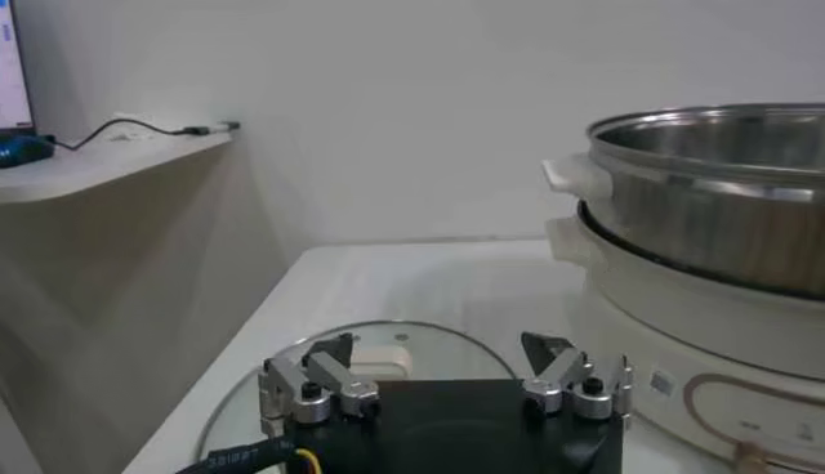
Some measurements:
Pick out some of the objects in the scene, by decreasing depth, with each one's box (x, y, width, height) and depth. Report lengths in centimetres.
1. white shelf: [0, 133, 232, 71]; 45.7 cm
2. white electric cooker: [548, 210, 277, 263]; 27.7 cm
3. stainless steel steamer pot: [544, 103, 281, 197]; 23.6 cm

